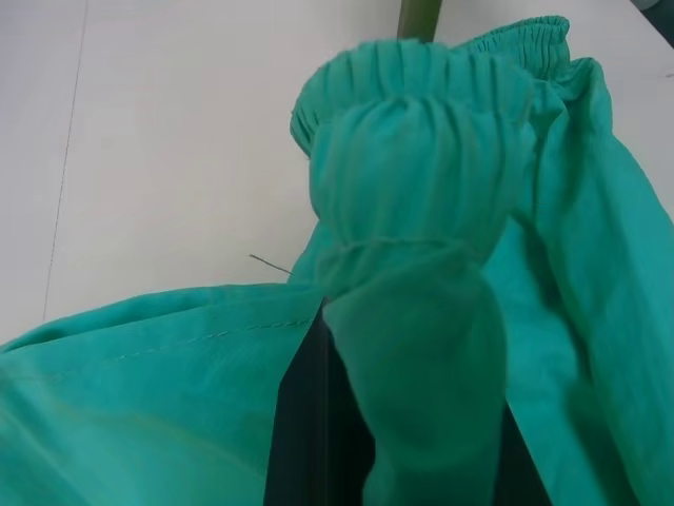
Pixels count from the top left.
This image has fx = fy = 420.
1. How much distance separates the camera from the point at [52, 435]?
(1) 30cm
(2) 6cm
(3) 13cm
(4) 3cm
3
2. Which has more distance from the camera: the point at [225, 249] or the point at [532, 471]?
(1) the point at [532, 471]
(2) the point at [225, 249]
2
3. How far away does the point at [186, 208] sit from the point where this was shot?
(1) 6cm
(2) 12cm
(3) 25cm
3
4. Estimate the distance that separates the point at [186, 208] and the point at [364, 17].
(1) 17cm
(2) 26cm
1
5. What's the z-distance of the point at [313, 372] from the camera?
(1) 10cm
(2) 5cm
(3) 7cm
3
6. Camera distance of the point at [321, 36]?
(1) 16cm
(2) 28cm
2
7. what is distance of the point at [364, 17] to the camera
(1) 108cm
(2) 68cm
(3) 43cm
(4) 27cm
4
